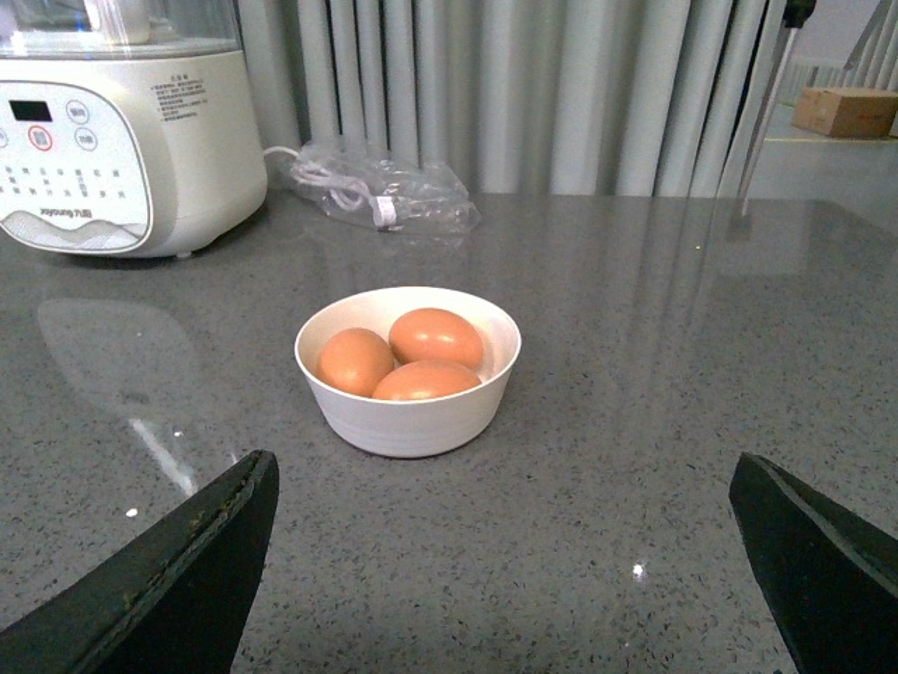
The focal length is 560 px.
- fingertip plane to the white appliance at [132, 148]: 359 mm
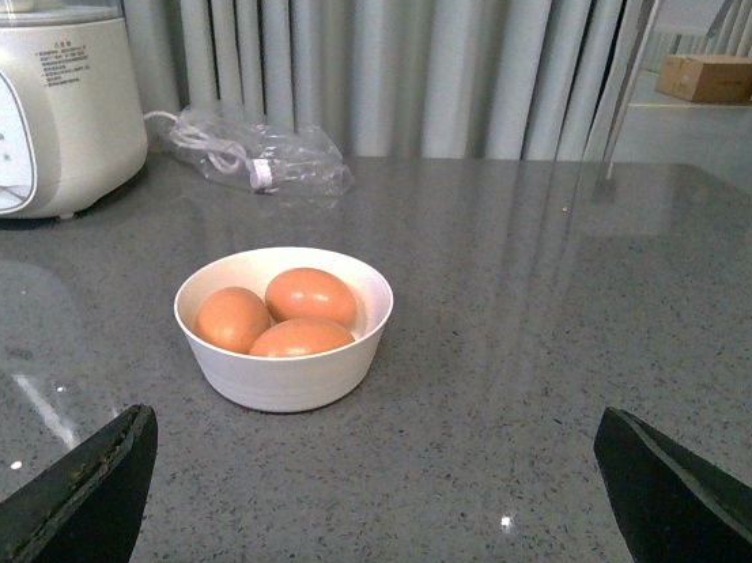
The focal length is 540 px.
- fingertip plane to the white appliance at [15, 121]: 360 mm
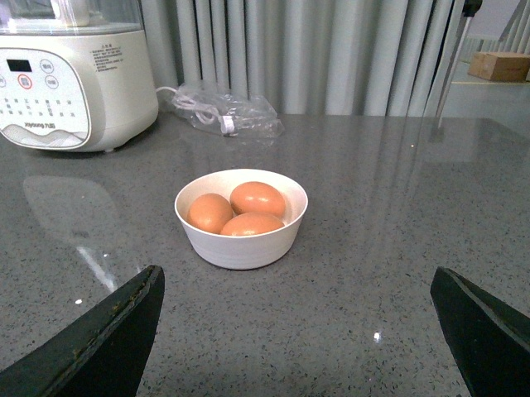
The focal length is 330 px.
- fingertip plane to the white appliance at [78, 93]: 360 mm
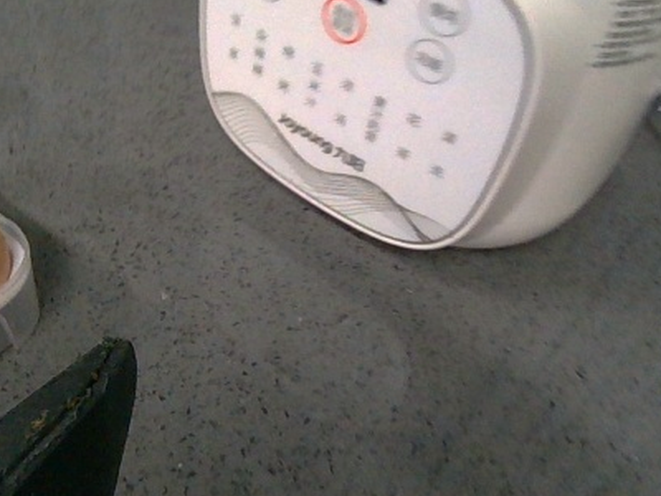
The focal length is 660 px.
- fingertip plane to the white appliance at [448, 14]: 143 mm
